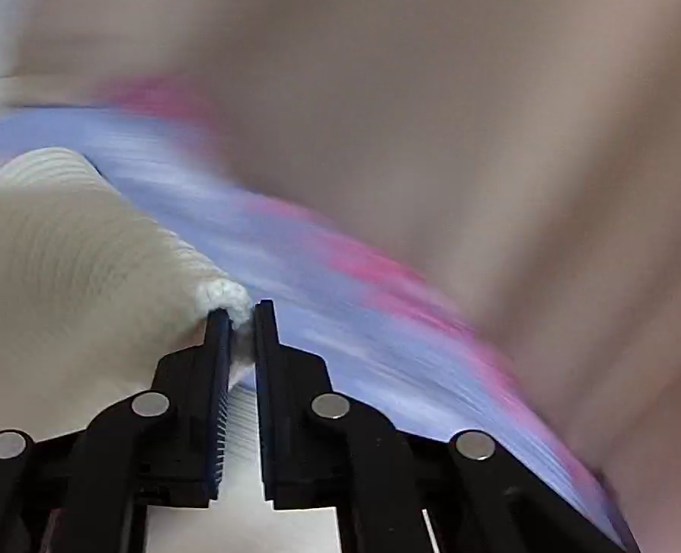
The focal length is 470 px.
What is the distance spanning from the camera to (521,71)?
25.7 centimetres

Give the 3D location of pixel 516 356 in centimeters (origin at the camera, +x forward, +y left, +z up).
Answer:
(45.5, -18.4, -8.6)

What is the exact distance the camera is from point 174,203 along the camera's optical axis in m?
0.315

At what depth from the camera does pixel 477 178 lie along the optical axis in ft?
1.059

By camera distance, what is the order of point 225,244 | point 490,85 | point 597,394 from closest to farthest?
point 490,85
point 225,244
point 597,394

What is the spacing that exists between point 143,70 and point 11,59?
108mm

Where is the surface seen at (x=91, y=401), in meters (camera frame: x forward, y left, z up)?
(0.119, 0.070, -0.039)

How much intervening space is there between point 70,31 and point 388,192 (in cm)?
27.3

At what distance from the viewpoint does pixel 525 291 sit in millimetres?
392

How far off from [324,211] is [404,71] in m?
0.148

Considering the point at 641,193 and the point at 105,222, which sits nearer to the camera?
the point at 105,222

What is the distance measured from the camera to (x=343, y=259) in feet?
1.323

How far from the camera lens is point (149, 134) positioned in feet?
1.076

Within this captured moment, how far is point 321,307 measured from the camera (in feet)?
1.181

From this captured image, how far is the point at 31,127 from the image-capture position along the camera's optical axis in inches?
10.06

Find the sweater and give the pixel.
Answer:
[68, 277]

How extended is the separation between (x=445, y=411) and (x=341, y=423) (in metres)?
0.343
